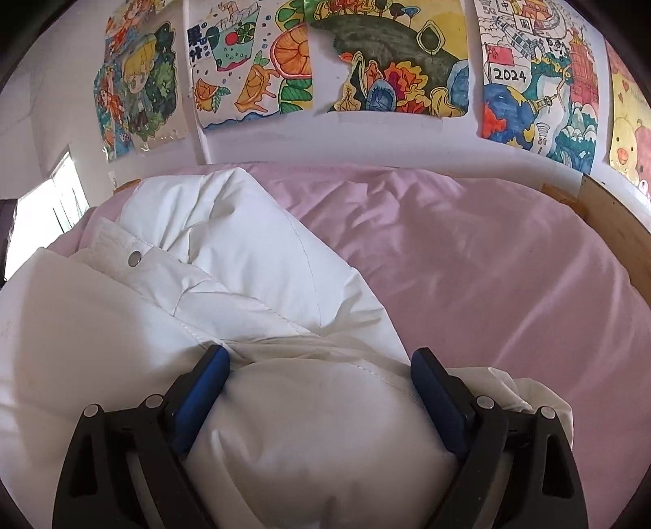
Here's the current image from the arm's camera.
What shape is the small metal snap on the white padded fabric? The snap is round.
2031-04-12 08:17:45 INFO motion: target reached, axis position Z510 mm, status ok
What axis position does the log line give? Z510 mm
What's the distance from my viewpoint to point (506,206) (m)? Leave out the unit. 0.219
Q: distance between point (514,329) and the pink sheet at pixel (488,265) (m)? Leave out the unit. 0.064
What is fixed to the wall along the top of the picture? Colourful drawings
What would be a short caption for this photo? Gripper holding a white padded item on a bed
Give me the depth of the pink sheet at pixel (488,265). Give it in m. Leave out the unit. 0.169
